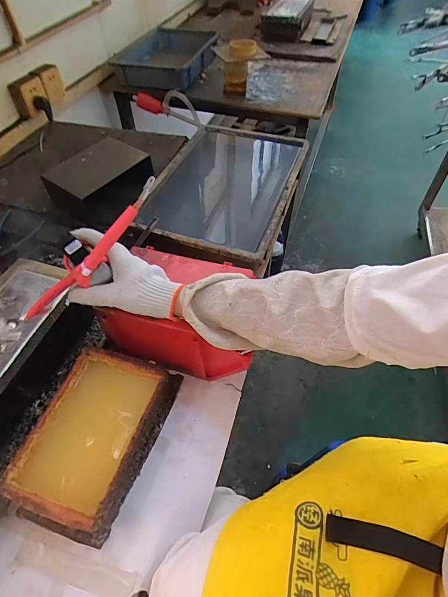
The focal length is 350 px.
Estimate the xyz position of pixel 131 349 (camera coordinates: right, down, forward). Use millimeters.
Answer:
(-146, 80, 551)

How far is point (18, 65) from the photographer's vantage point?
1.035 metres

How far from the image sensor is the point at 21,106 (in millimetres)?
1046

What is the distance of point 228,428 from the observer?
0.507 metres

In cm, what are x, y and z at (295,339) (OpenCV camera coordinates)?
(7.8, 4.5, 38.3)

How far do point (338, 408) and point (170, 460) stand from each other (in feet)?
3.158

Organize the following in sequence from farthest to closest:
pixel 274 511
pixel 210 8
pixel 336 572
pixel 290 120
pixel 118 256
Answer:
1. pixel 210 8
2. pixel 290 120
3. pixel 118 256
4. pixel 274 511
5. pixel 336 572

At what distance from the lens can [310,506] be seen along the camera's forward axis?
0.376m

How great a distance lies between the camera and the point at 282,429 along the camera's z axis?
1260 millimetres

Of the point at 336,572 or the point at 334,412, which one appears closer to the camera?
the point at 336,572

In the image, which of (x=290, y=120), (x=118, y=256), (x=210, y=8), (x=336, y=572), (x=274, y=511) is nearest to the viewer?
(x=336, y=572)

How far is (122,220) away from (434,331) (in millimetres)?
347

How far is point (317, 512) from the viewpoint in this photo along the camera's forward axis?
1.213ft

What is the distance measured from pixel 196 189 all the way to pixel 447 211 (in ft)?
5.538

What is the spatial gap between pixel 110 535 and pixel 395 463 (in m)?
0.352

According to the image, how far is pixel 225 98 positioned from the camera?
1279mm

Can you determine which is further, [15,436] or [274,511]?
[15,436]

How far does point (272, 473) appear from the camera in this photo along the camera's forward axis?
3.873 ft

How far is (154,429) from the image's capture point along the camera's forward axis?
492mm

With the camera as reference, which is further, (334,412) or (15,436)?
(334,412)

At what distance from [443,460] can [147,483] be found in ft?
1.213

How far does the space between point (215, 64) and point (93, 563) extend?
158.3 cm

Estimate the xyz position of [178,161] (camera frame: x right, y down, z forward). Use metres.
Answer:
(-0.107, -0.321, 0.822)
